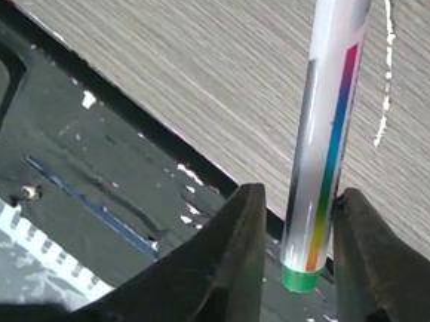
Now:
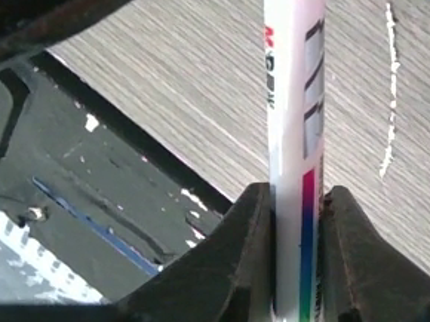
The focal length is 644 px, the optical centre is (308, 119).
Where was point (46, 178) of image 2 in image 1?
[40, 157]
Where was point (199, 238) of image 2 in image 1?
[192, 217]
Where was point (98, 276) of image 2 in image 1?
[90, 255]
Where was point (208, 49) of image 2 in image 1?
[208, 24]
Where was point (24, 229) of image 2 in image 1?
[16, 208]
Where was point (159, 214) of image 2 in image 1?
[154, 190]
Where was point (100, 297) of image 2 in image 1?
[91, 276]
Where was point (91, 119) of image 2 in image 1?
[88, 96]
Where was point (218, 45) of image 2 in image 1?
[219, 19]
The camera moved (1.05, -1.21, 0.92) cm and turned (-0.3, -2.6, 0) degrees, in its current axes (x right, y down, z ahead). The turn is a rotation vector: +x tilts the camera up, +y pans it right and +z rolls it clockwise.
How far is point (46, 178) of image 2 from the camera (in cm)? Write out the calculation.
Match in image 1: (40, 157)
Lens distortion: small
Without the rotation = (40, 157) rotated by (0.3, 2.6, 0) degrees = (74, 153)
Parallax in x = 74 − 46 = 28 px
Pixels from centre = 74 − 308 = -234 px
Depth = (focal length × move right − pixels from centre × move ahead) / parallax = (644 × 1.05 − (-234) × 0.92) / 28 = (676.2 − (-215.28)) / 28 = 891.48 / 28 = 31.8 cm
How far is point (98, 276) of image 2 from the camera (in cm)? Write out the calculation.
Match in image 1: (90, 255)
Lens distortion: small
Without the rotation = (90, 255) rotated by (0.3, 2.6, 0) degrees = (122, 250)
Parallax in y = 250 − 276 = -26 px
Pixels from centre = 250 − 119 = 131 px
Depth = (focal length × move down − pixels from centre × move ahead) / parallax = (644 × (-1.21) − 131 × 0.92) / (-26) = (-779.24 − 120.52) / (-26) = -899.76 / (-26) = 34.6 cm
